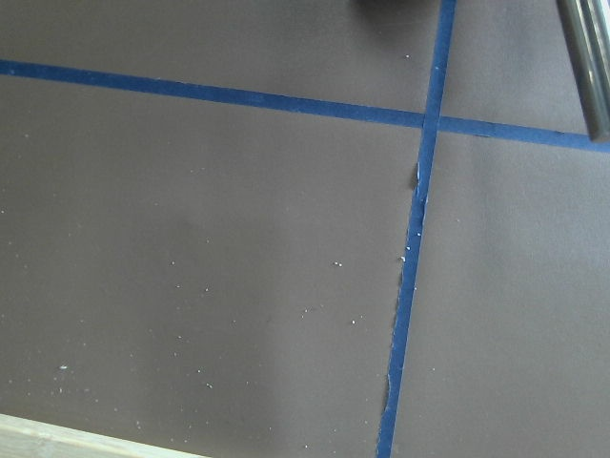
range to point (310, 273) (millimetres): 306
point (381, 260) depth value (millimetres): 305
point (567, 260) camera depth (millimetres): 305
spatial distance point (567, 260) to point (310, 273) (millimetres): 178
point (415, 335) depth (from camera) (millimetres): 308
